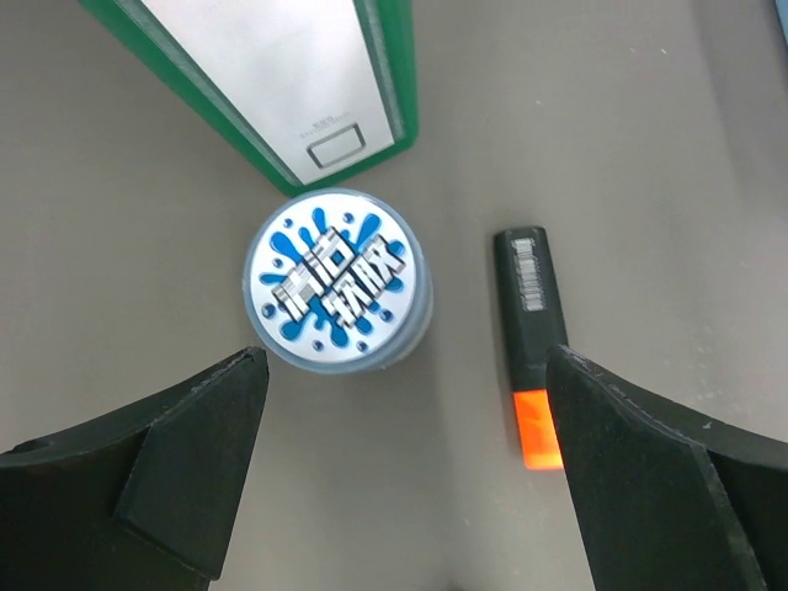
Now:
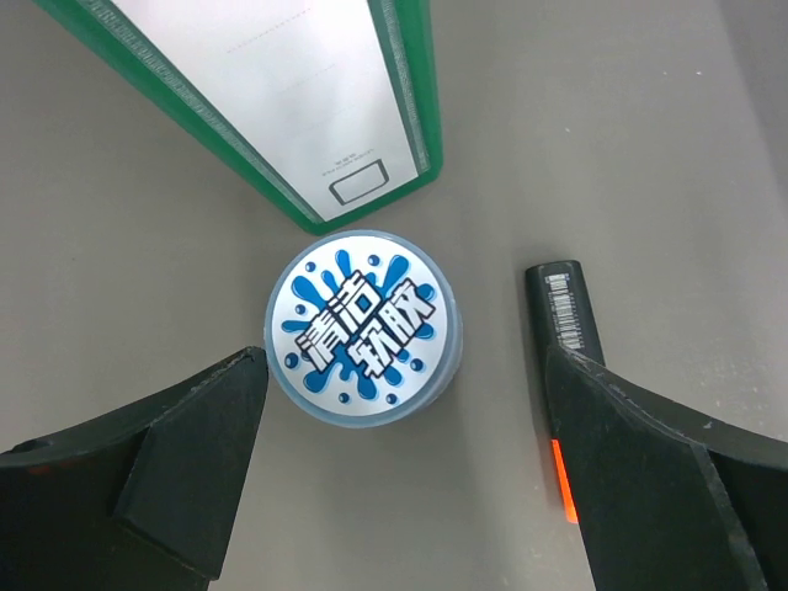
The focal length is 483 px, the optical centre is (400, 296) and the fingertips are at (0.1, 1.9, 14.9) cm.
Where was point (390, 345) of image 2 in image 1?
[362, 297]
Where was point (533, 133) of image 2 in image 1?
[506, 104]
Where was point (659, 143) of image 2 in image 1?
[624, 118]
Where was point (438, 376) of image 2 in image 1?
[406, 326]
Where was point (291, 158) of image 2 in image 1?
[269, 118]
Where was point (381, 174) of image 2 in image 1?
[357, 138]
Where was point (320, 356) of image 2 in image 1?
[296, 307]
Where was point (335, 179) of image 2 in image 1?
[313, 141]
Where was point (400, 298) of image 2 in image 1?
[372, 254]
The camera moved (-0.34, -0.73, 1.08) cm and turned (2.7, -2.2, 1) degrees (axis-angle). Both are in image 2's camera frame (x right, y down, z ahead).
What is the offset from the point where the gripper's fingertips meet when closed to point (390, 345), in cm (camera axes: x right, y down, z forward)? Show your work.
Match in image 1: (362, 297)
Lens distortion: small
With the camera's turn undone = (362, 297) rotated by (-2.7, 2.2, -1) degrees = (381, 320)
Shift in y = 320 - 345 = -25 px
Pixels from centre = 320 - 296 = 24 px
Depth = (focal length × move down - pixels from centre × move ahead) / shift = (483 × (-0.73) - 24 × 1.08) / (-25) = (-352.59 - 25.92) / (-25) = -378.51 / (-25) = 15.1 cm
Right of the camera = (x - centre x) × depth / focal length = (390 - 400) × 15.1 / 483 = -0.3 cm
Down from the camera = (y - centre y) × depth / focal length = (345 - 296) × 15.1 / 483 = 1.5 cm
Offset = (right, down, depth) - fingertips = (-0.3, 1.5, 15.1) - (0.1, 1.9, 14.9) = (-0.4, -0.4, 0.2) cm
Would the fingertips close on that exact spot? yes
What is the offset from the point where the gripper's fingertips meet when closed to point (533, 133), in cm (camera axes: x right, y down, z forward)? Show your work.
Match in image 1: (506, 104)
Lens distortion: small
With the camera's turn undone = (506, 104) rotated by (-2.7, 2.2, -1) degrees = (520, 126)
Shift in x = 520 - 533 = -13 px
Pixels from centre = 520 - 400 = 120 px
Depth = (focal length × move right - pixels from centre × move ahead) / shift = (483 × (-0.34) - 120 × 1.08) / (-13) = (-164.22 - 129.6) / (-13) = -293.82 / (-13) = 22.6 cm
Right of the camera = (x - centre x) × depth / focal length = (533 - 400) × 22.6 / 483 = 6.2 cm
Down from the camera = (y - centre y) × depth / focal length = (133 - 296) × 22.6 / 483 = -7.6 cm
Offset = (right, down, depth) - fingertips = (6.2, -7.6, 22.6) - (0.1, 1.9, 14.9) = (6.1, -9.5, 7.7) cm
Would the fingertips close on that exact spot? no
